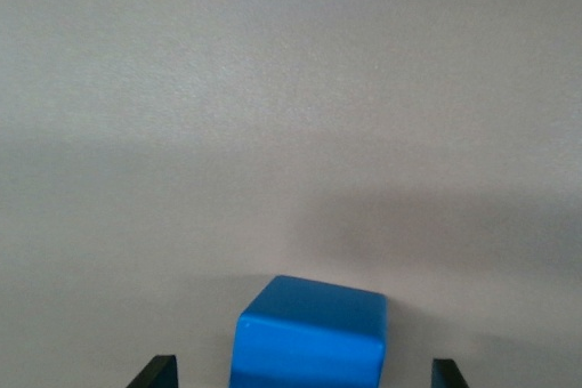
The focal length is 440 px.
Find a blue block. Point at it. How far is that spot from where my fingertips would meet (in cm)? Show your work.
Where the fingertips would meet: pixel (309, 370), depth ≈ 16.4 cm
Blue block: pixel (310, 338), depth ≈ 14.2 cm
Ahead = object depth − fingertip depth = 14.2 − 16.4 = -2.2 cm
Right of the fingertips ≈ 0.2 cm
Down from the fingertips ≈ -1.8 cm
Straight-line distance = √(ahead² + right² + down²) = √((-2.2)² + 0.2² + (-1.8)²) = 2.8 cm
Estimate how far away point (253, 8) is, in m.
0.178
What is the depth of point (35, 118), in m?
0.194
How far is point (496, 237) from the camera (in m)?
0.179
